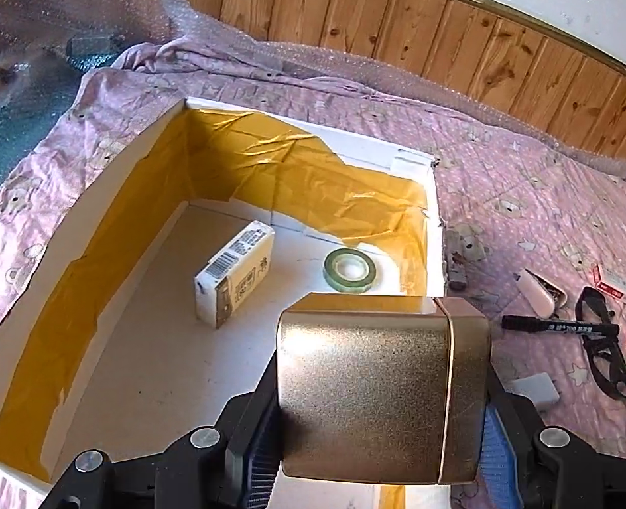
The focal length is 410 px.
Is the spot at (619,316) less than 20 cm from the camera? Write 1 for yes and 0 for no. 0
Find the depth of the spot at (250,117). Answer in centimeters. 31.9
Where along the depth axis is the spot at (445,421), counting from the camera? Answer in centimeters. 8.8
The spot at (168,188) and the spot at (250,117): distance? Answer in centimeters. 9.7
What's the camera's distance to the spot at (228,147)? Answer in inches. 13.5
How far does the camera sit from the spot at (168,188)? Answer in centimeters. 34.6
